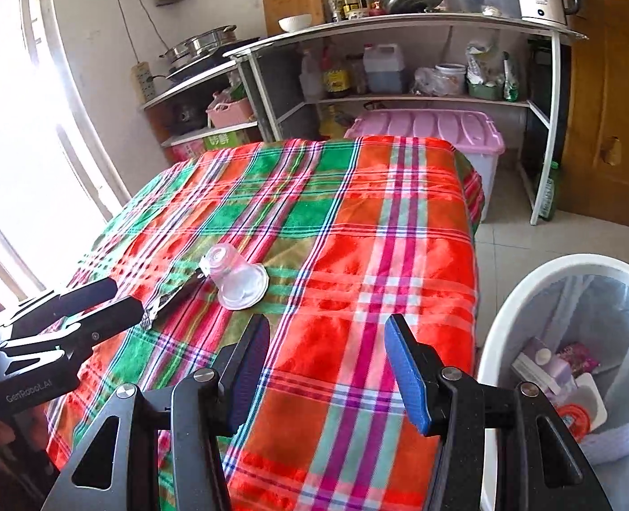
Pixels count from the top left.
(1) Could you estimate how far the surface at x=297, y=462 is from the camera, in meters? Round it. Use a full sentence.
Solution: The depth at the surface at x=297, y=462 is 0.12 m.
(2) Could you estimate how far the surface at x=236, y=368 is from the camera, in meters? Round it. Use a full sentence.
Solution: The depth at the surface at x=236, y=368 is 0.08 m.
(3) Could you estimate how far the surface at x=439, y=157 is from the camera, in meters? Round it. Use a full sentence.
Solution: The depth at the surface at x=439, y=157 is 0.30 m.
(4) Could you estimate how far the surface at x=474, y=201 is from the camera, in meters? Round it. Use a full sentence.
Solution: The depth at the surface at x=474, y=201 is 0.36 m.
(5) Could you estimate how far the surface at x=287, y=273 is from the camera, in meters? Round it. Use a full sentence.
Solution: The depth at the surface at x=287, y=273 is 0.22 m.
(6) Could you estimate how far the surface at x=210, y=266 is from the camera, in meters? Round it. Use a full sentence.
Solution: The depth at the surface at x=210, y=266 is 0.19 m.
